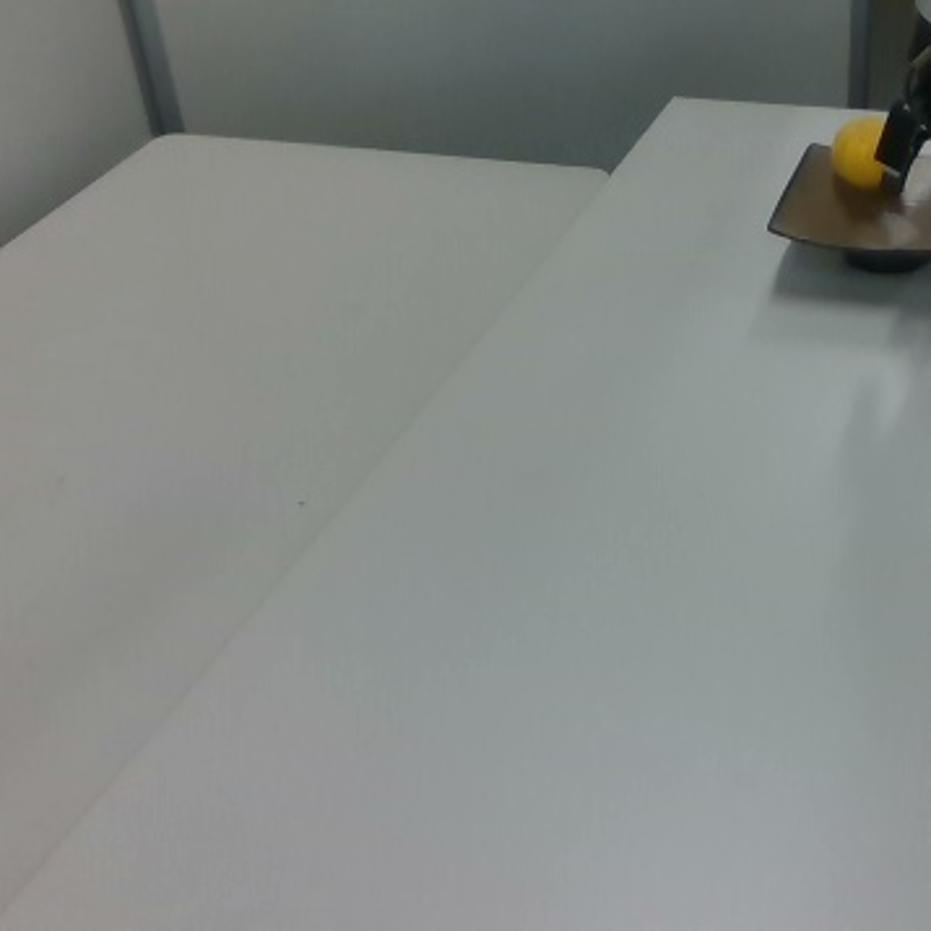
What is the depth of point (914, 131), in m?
1.35
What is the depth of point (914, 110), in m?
1.35
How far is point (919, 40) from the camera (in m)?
1.34
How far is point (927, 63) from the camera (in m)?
1.34
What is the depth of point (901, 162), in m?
1.38
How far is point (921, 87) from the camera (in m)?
1.36
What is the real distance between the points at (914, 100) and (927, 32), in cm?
5.9
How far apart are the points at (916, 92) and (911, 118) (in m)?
0.03
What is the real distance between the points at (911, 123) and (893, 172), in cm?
7.1
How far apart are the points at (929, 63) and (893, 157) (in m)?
0.09
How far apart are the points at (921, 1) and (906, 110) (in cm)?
9.0
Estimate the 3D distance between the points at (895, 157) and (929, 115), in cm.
4.5
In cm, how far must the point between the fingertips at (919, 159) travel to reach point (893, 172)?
6.2
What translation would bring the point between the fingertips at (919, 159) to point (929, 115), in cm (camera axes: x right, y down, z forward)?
-0.9, -1.9, -8.5
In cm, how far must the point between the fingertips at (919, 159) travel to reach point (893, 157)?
9.0
